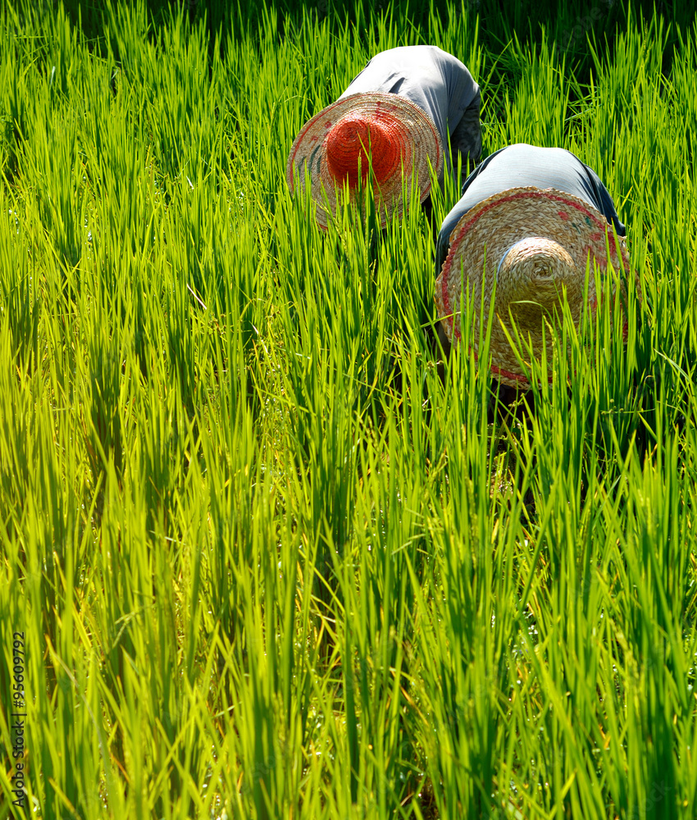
Q: What is the distance between the camera and the farmer wearing straw hat at (524,246)? Roughly is fine.
A: 2.7 metres, roughly.
Q: Wider than 0.15 metres? I mean the hat crown at (357,149). (Y/N)
A: Y
Q: what depth is the hat brim at (494,244) at
Roughly is fine.
A: That's 2.8 metres.
Q: Does the hat brim at (494,244) measure less than 0.3 metres from side to side? (Y/N)
A: N
Q: Would you say the farmer wearing straw hat at (524,246) is wider than 0.5 metres? (Y/N)
A: N
Q: Guess how far the hat crown at (357,149) is from the lens. Roughly is fine.
A: 3.3 metres.
Q: How distant is the hat crown at (357,149) from the hat brim at (494,244)? Roughly is fine.
A: Estimated: 0.7 metres.
